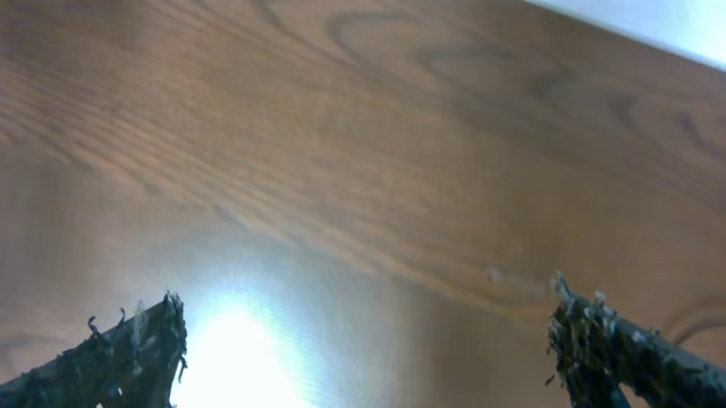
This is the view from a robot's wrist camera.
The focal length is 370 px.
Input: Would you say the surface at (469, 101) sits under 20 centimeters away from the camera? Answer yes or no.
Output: No
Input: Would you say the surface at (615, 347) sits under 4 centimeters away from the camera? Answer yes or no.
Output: No
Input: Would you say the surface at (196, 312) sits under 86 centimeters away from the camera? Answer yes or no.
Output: Yes
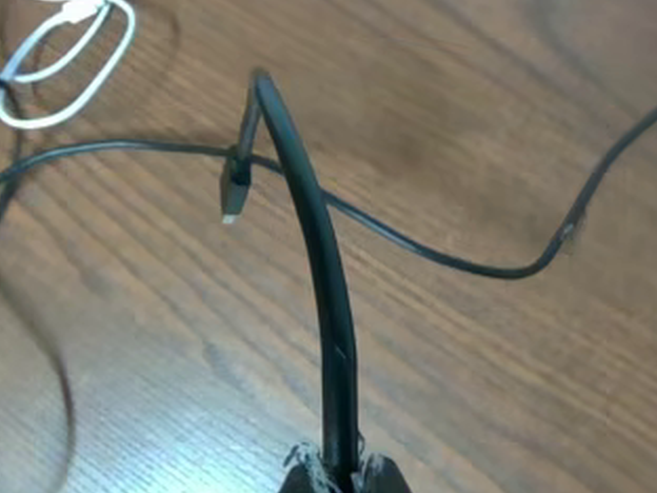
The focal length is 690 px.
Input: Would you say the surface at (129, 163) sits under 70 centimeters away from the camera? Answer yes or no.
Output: Yes
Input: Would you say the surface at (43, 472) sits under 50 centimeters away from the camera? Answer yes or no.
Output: Yes
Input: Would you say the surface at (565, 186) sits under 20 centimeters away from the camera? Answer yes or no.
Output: No
